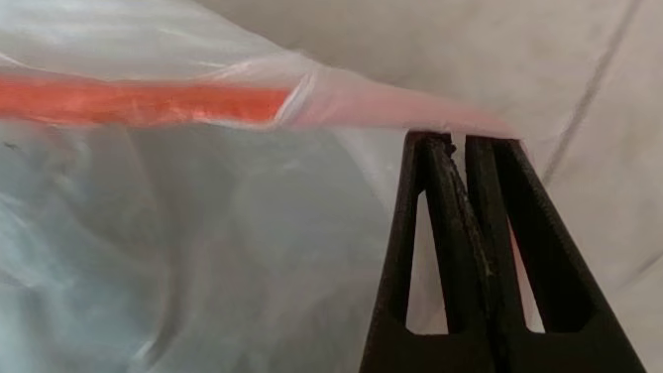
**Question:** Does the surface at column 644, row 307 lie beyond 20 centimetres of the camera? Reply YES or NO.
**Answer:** YES.

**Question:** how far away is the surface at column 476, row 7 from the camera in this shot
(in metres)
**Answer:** 0.343 metres.

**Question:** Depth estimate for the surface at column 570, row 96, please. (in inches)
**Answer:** 13.3 inches.

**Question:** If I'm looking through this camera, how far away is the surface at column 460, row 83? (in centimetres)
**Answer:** 35.2 centimetres.

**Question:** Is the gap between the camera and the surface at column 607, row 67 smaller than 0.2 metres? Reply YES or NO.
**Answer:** NO.

